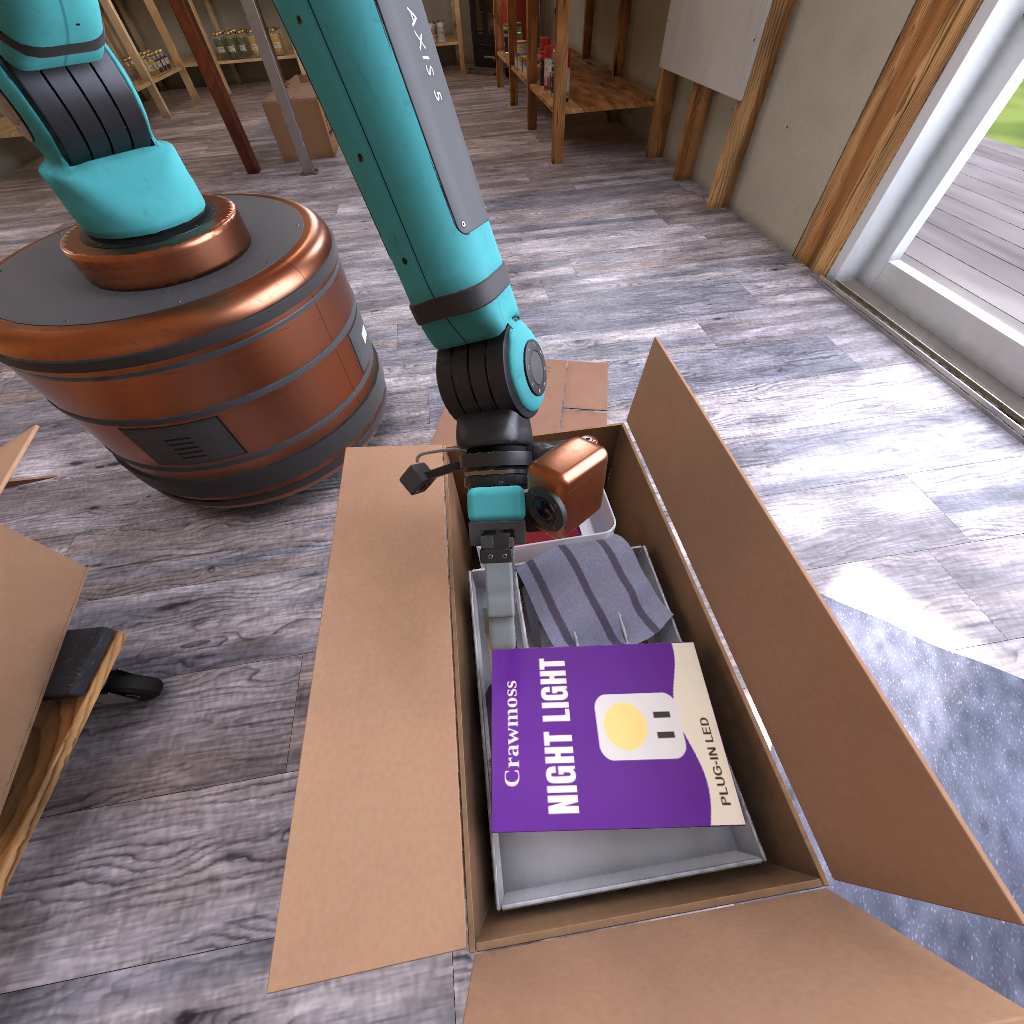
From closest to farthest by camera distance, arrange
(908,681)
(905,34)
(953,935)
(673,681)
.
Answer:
1. (673,681)
2. (953,935)
3. (908,681)
4. (905,34)

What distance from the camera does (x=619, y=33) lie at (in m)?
2.444

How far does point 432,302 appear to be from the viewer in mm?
294

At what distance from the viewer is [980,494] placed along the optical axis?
0.857m

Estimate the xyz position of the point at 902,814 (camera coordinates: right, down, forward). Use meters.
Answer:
(0.233, 0.180, 0.236)

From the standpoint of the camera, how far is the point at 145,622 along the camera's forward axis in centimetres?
76.6

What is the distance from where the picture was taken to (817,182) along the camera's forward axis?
137.3cm

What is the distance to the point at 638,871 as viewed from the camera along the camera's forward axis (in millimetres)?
366

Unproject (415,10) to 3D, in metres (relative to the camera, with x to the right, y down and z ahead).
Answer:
(-0.055, -0.283, 0.224)

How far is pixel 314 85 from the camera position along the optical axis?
0.230 m

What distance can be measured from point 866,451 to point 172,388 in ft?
4.629

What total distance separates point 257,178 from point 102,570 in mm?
2682

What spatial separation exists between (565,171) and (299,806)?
9.464 feet

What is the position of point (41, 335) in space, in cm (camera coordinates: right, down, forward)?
(-65.6, -24.6, 55.3)

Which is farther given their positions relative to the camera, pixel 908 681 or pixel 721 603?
pixel 908 681

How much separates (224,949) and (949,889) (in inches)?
29.81

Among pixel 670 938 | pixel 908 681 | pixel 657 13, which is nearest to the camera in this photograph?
pixel 670 938

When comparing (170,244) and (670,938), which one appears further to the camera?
(170,244)

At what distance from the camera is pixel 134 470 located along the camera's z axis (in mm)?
795

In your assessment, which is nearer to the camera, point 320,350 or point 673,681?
point 673,681

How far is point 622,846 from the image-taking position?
0.389 m

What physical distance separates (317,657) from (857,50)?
210.8 cm

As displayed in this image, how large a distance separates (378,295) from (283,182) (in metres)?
1.604
